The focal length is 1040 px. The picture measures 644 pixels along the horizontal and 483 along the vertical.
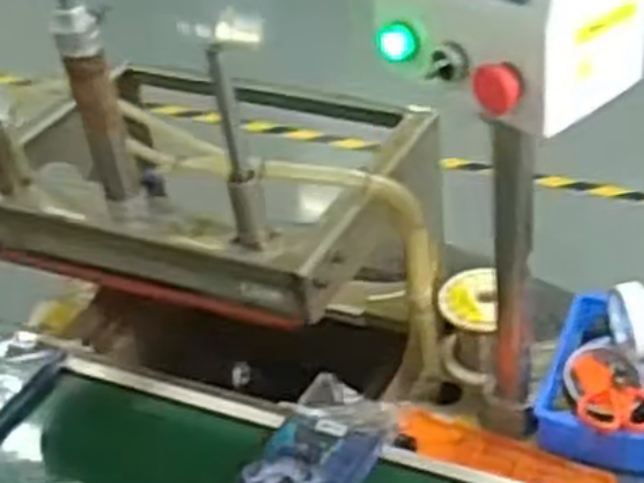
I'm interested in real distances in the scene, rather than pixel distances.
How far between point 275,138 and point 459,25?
6.645 ft

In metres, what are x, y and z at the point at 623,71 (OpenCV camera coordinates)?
(0.231, -0.131, 0.782)

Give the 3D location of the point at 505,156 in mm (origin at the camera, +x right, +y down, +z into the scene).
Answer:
(156, -72, 873)

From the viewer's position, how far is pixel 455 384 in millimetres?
1088

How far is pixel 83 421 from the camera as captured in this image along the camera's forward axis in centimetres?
106.4

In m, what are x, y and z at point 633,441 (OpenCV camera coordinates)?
(0.291, 0.187, 0.932)

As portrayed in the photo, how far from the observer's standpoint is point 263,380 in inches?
55.79

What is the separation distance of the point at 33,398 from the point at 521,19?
24.10 inches

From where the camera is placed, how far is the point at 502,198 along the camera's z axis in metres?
0.903

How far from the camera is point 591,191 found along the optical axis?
2505mm

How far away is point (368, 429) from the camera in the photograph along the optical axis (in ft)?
3.108

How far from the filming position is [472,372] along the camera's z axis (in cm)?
110.4

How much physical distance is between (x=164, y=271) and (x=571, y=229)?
179.2cm

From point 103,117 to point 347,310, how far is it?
0.335 metres

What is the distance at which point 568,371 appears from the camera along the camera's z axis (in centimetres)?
102.1

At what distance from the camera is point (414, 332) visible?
1.065 metres

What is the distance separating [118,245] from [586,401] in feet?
1.516

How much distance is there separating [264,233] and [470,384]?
333mm
